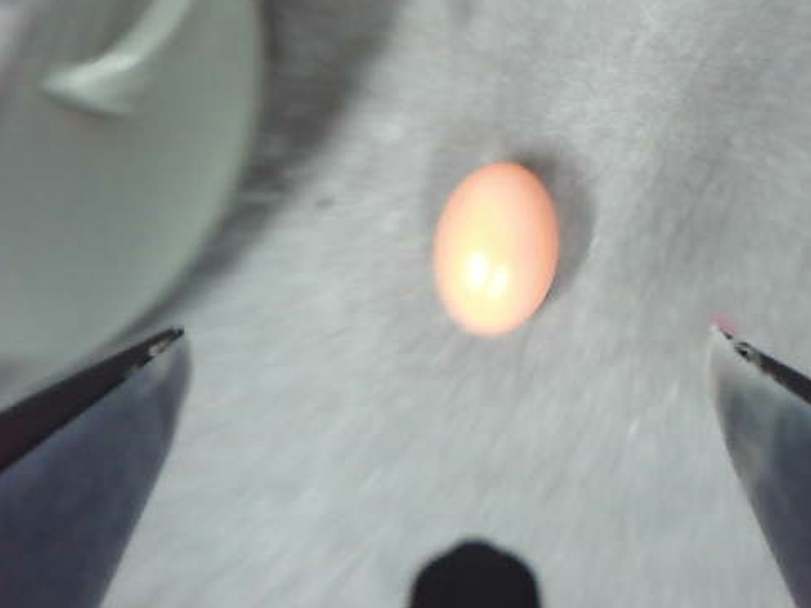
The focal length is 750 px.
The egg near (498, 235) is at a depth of 25.0 cm.
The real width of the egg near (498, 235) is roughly 4.3 cm.
